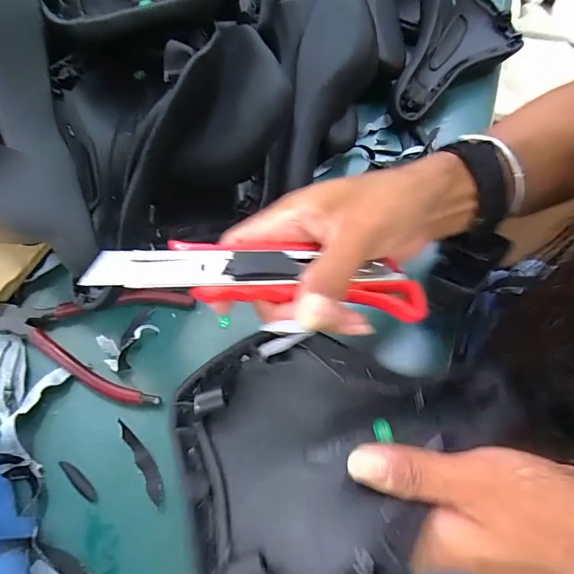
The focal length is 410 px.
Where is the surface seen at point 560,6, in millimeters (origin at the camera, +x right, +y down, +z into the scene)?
(602, -621, 920)

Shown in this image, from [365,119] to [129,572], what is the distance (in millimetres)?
419

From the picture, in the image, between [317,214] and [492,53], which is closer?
[317,214]

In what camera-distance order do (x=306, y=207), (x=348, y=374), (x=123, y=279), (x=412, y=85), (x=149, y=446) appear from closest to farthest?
(x=123, y=279) → (x=306, y=207) → (x=348, y=374) → (x=149, y=446) → (x=412, y=85)

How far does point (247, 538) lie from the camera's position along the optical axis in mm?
196

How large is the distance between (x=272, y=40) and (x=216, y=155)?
13.0 centimetres

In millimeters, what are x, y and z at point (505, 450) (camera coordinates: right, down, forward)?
(101, 76, 197)

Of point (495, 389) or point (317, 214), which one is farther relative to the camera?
point (495, 389)

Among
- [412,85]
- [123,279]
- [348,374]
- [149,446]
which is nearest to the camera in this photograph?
[123,279]

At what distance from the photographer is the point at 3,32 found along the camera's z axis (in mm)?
213

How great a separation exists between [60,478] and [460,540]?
0.752 feet

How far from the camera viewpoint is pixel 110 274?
184mm

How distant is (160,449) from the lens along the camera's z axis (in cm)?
26.1

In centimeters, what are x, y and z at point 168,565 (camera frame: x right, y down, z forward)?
(-6.9, 16.0, 23.5)

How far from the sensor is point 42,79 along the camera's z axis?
0.22m

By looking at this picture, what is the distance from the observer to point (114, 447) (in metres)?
0.26

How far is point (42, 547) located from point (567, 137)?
409 millimetres

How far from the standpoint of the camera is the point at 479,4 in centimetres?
46.8

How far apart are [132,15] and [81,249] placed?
6.08 inches

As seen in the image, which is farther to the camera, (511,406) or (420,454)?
(511,406)

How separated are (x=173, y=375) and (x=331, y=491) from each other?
13.7 cm

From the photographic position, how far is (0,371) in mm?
277

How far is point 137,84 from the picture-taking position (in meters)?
0.30
